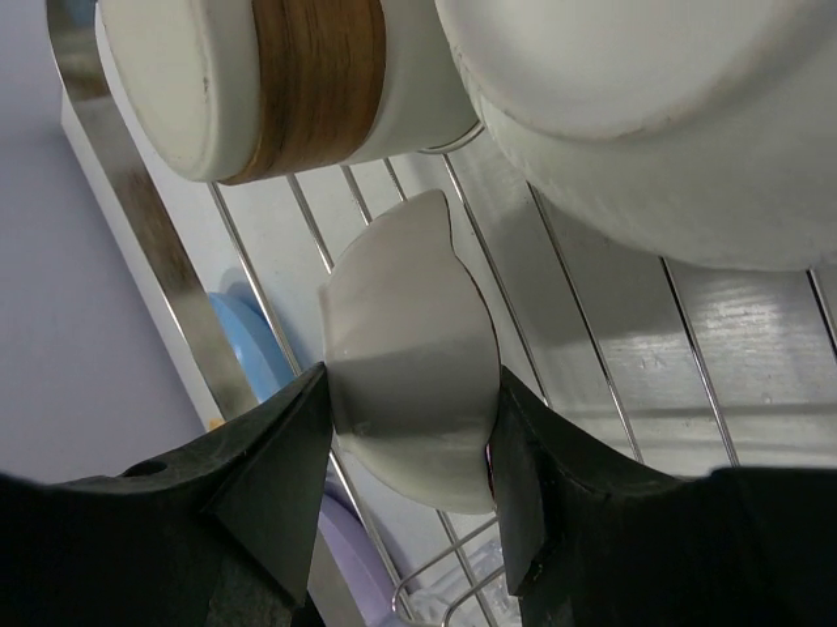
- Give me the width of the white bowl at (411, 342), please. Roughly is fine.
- 44 millimetres.
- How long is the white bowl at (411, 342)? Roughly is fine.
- 86 millimetres.
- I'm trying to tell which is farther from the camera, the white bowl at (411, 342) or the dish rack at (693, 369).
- The dish rack.
